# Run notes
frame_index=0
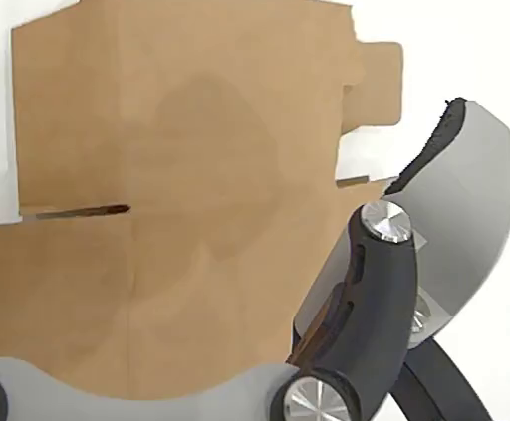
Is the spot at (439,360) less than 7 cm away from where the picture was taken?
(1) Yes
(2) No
2
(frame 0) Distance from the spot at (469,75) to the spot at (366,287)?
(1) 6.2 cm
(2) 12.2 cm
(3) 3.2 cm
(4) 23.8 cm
4
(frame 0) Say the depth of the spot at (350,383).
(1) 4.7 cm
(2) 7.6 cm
2
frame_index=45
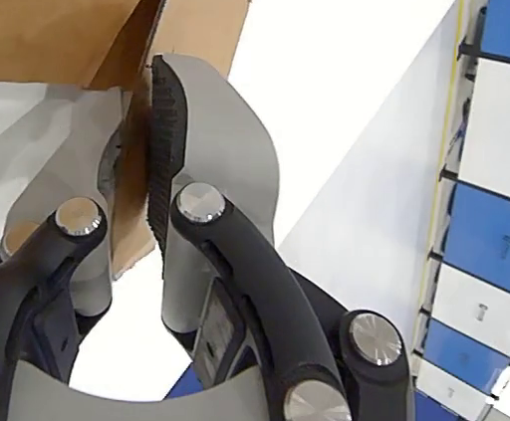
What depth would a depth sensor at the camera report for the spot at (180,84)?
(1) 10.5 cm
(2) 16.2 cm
1
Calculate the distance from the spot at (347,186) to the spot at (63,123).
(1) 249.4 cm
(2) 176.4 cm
1
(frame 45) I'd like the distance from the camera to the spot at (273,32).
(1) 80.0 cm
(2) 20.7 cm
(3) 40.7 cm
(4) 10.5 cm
2
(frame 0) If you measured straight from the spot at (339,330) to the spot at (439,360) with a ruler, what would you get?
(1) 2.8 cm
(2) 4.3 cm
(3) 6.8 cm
1
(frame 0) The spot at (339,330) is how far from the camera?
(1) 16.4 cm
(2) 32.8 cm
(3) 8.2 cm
3
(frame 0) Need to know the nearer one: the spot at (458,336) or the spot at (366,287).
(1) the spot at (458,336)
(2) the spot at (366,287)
2
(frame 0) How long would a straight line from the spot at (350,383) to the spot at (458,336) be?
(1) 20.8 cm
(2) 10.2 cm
1
